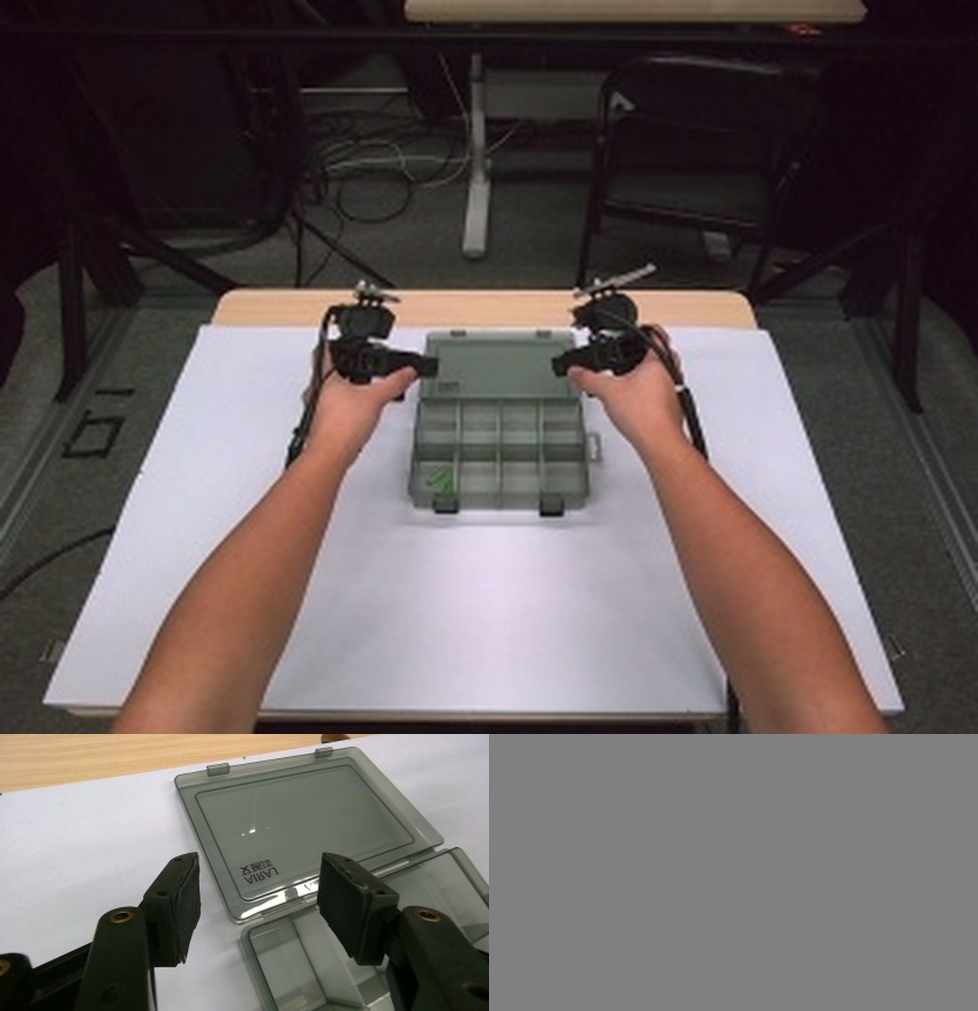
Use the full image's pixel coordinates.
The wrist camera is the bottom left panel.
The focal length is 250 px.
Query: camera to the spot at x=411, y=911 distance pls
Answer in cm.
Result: Depth: 7cm.
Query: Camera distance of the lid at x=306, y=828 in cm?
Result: I'd say 23cm.
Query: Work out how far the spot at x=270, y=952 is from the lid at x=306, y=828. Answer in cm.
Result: Close to 11cm.
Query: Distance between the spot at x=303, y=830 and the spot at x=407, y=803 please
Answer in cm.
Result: roughly 11cm
